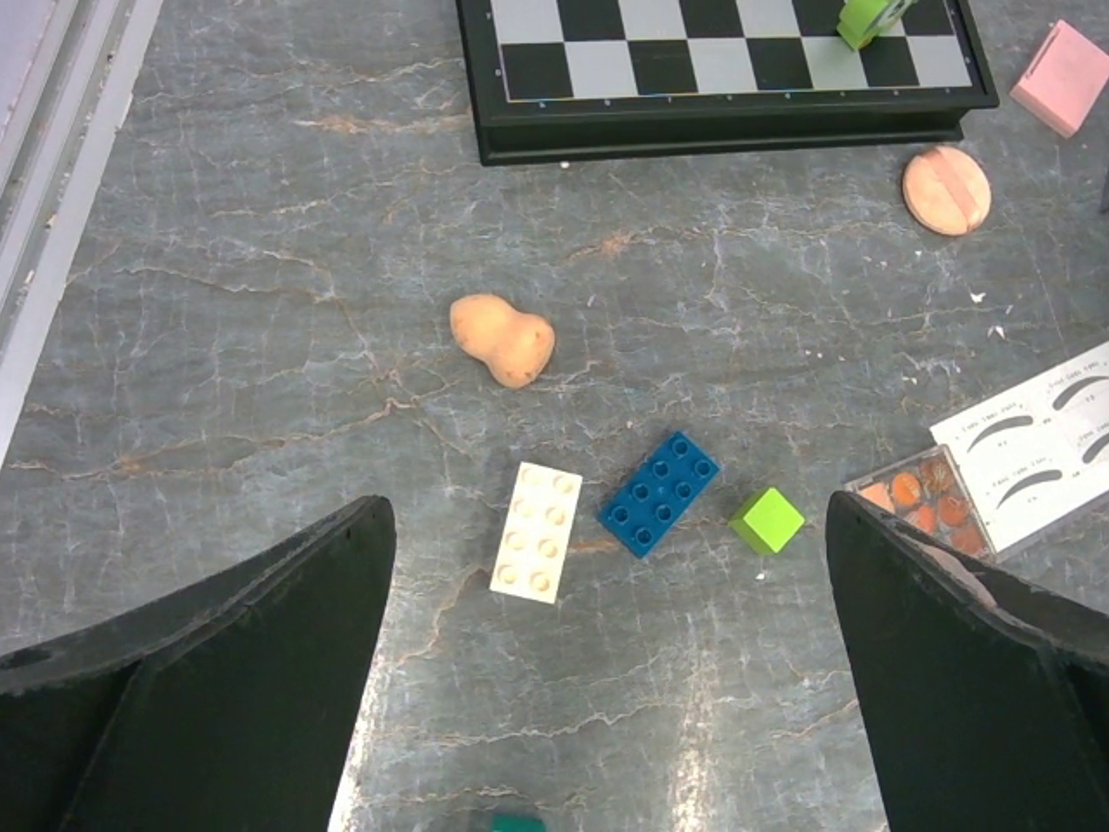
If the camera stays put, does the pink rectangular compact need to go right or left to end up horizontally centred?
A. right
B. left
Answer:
B. left
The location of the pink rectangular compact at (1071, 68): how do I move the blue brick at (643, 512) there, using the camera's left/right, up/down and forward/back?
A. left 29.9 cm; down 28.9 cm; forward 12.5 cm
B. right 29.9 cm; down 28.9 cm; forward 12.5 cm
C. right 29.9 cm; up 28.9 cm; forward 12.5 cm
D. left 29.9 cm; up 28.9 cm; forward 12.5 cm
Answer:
C. right 29.9 cm; up 28.9 cm; forward 12.5 cm
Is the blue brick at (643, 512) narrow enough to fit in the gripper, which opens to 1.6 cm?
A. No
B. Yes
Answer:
A. No
